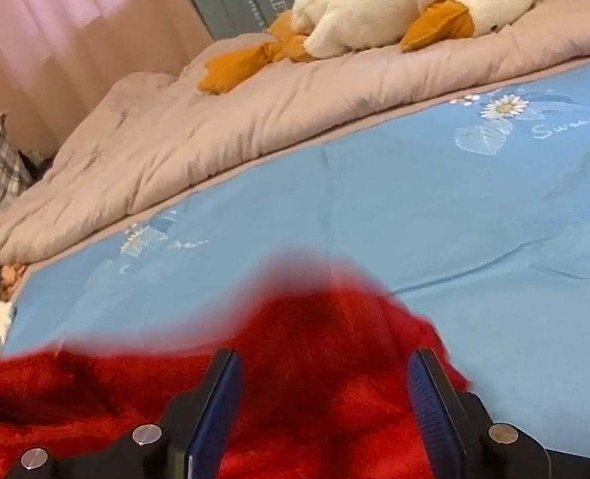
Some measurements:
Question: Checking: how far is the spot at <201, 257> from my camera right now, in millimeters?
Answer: Looks like 493 millimeters.

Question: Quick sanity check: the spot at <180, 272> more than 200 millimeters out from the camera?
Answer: Yes.

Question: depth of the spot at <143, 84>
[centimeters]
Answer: The depth is 125.8 centimeters.

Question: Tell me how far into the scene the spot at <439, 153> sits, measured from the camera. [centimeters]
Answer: The camera is 44.4 centimeters from the spot at <439, 153>.

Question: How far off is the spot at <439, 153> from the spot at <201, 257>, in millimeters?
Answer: Somewhere around 313 millimeters.

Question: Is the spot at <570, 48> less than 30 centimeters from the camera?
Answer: No.

